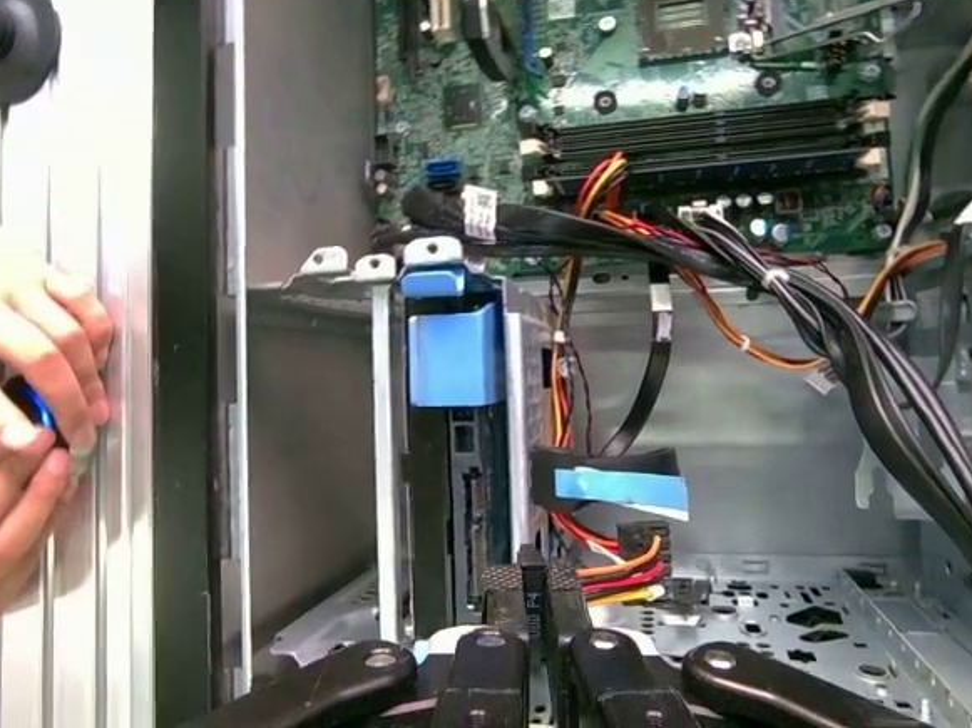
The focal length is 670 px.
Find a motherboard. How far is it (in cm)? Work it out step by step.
Position in the image: (716, 54)
Edges: (377, 89), (885, 89)
Span in pixels = 885 - 377 = 508 px
Physical span ≈ 24.2 cm
Distance from the camera = focal length · physical span / span in pixels = 670 · 24.2 / 508 = 31.9 cm
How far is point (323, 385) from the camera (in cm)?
28.8
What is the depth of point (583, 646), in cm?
11.2
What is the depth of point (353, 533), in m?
0.30
